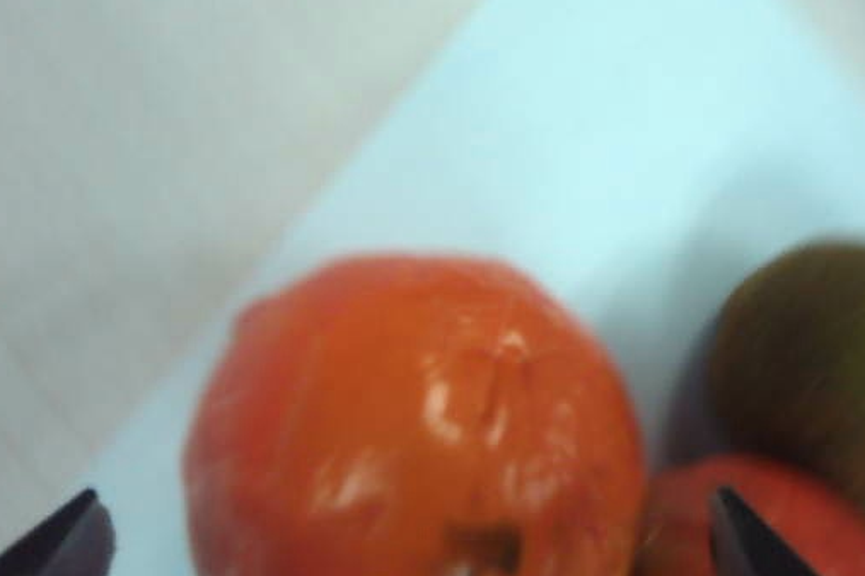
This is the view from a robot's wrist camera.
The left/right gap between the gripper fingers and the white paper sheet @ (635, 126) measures five centimetres to the right.
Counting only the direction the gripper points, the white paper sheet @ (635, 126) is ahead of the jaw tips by twelve centimetres.
